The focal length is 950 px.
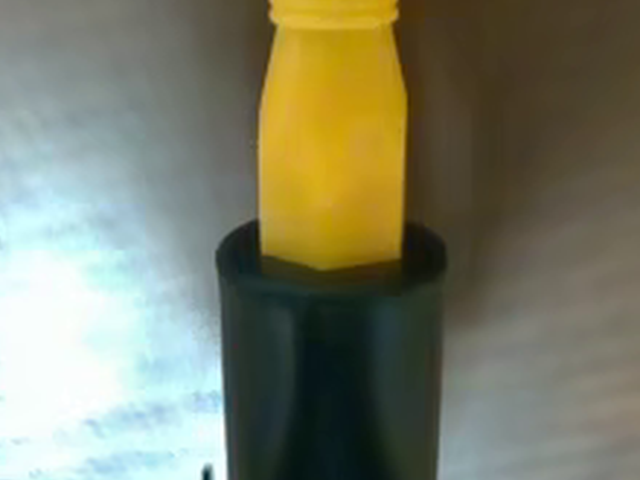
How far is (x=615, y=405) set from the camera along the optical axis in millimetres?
117

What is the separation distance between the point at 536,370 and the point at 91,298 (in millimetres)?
54

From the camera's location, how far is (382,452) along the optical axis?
80 mm

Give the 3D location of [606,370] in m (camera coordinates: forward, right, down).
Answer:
(0.115, 0.035, 0.016)

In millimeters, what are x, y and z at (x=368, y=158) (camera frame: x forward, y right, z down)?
(81, 4, -7)

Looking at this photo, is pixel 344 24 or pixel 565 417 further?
pixel 565 417

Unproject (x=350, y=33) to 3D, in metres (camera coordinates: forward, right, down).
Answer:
(0.079, 0.003, -0.017)

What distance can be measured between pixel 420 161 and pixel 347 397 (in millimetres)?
35

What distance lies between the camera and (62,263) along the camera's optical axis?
0.359ft

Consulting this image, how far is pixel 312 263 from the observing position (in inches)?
3.22

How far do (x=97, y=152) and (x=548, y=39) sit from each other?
5.0 centimetres

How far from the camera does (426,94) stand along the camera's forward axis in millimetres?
101

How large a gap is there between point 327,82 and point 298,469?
0.108 feet

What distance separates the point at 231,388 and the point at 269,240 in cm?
1.4

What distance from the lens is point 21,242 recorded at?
0.355 ft

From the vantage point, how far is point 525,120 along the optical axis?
0.337ft

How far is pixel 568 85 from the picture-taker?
101 mm

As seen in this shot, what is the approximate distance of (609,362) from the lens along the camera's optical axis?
11.5 centimetres

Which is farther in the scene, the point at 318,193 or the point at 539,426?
the point at 539,426

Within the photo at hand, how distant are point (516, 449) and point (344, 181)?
55 mm

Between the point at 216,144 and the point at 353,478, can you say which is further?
the point at 216,144
